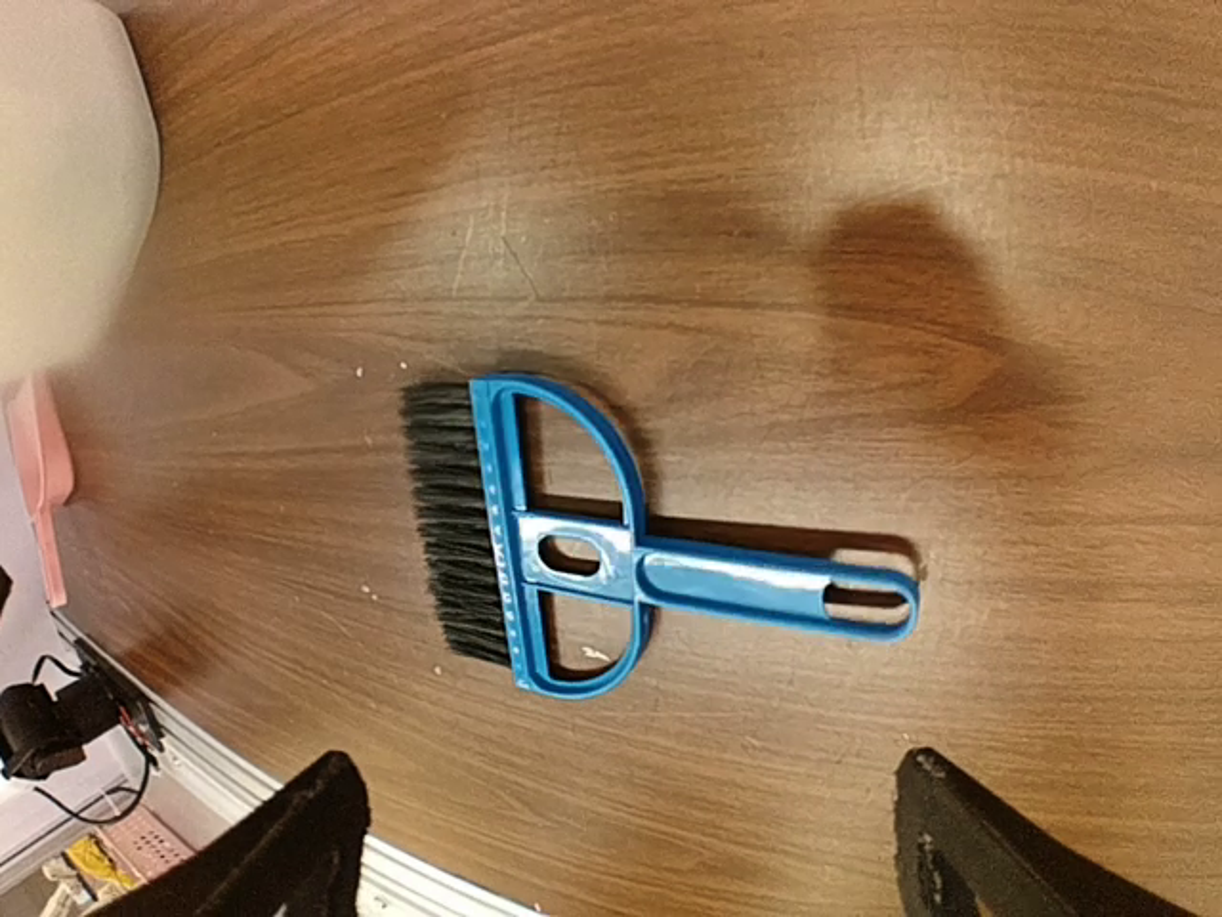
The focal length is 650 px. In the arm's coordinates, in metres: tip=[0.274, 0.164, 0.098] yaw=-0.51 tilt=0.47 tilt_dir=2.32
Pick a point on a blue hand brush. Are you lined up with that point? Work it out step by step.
Blue hand brush: at (489, 574)
Where the gripper would land: (766, 583)
Offset right in the picture ≈ -0.093 m
Offset up in the picture ≈ -0.016 m
Picture right, in the arm's axes = (cos(yaw), sin(yaw)) = (cos(-0.51), sin(-0.51)) = (0.873, -0.488)
Picture up, in the arm's axes = (-sin(yaw), cos(yaw)) = (0.488, 0.873)
Move = offset right · picture right + offset up · picture up = -0.093 · (0.873, -0.488) + (-0.016) · (0.488, 0.873) = (-0.089, 0.031) m
New position = tip + move = (0.274, 0.164) + (-0.089, 0.031) = (0.185, 0.195) m
Length of the move = √((-0.089)² + 0.031²) = 0.094 m
Lined up (within 0.02 m)? 0.094 ≥ 0.02, so no
